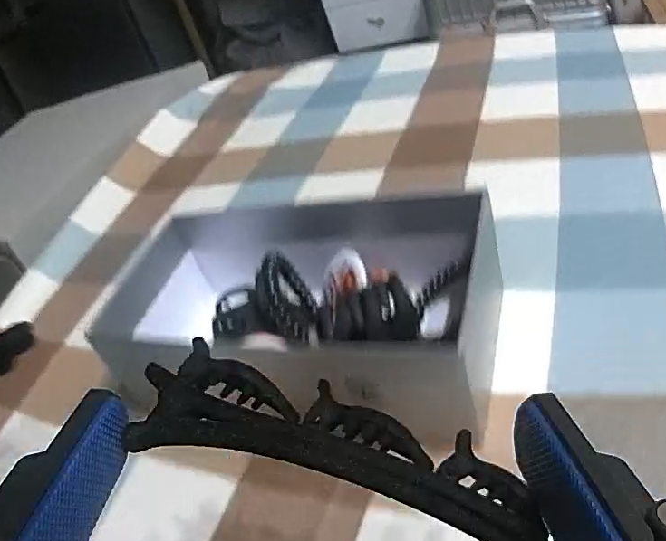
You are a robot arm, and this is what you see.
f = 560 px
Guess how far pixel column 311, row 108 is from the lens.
539 mm
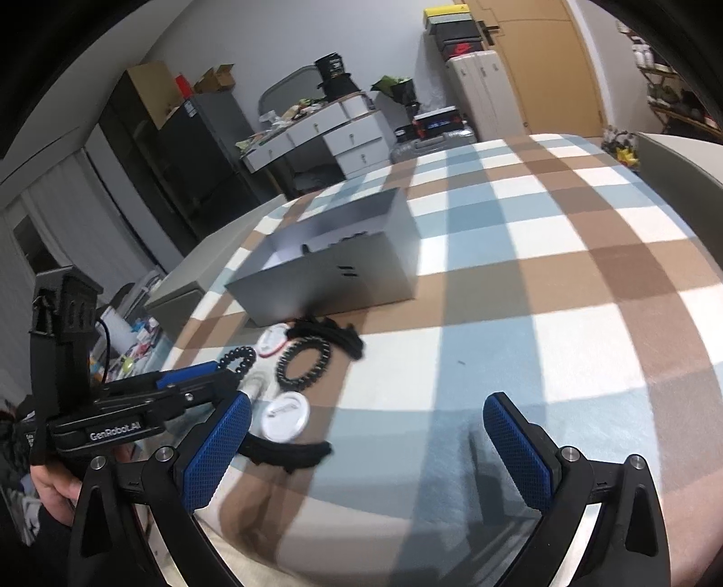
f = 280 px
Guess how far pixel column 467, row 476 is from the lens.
111 mm
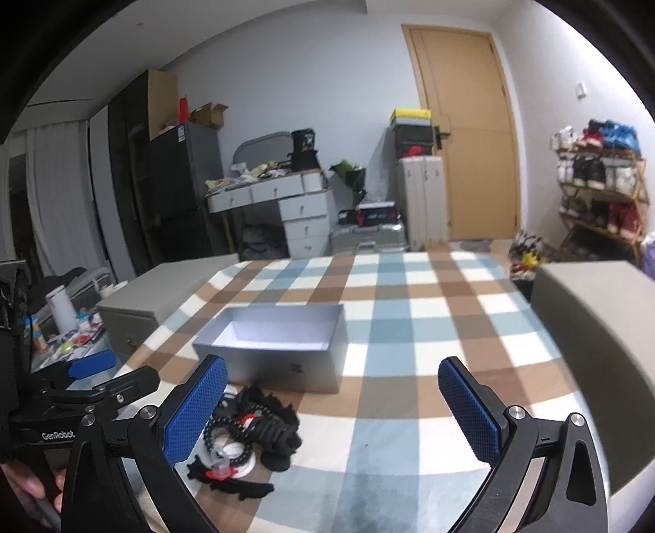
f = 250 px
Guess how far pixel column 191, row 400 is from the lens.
73 mm
